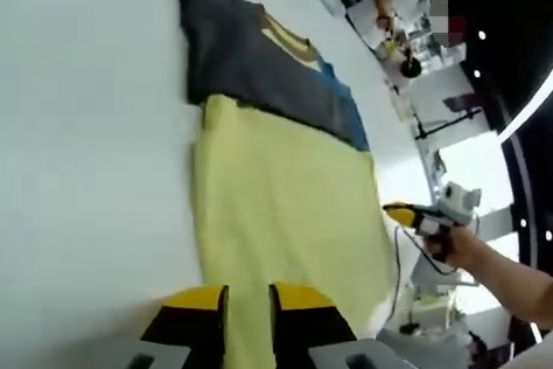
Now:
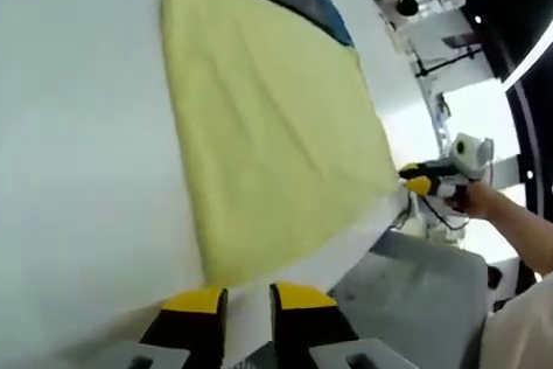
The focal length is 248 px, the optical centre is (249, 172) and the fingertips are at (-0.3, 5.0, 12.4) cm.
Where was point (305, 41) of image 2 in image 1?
[328, 163]
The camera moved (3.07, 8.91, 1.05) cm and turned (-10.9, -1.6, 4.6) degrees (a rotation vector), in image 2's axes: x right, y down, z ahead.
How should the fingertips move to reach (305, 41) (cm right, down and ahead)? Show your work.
Match in image 1: (328, 163)
Lens distortion: too large to triangulate
Estimated depth ≈ 25.6 cm
Right of the camera ≈ 6.5 cm
Down from the camera ≈ -15.3 cm
Offset = (right, down, depth) − fingertips = (6.5, -15.3, 25.6) − (-0.3, 5.0, 12.4) = (6.8, -20.3, 13.2) cm
Between the fingers? no
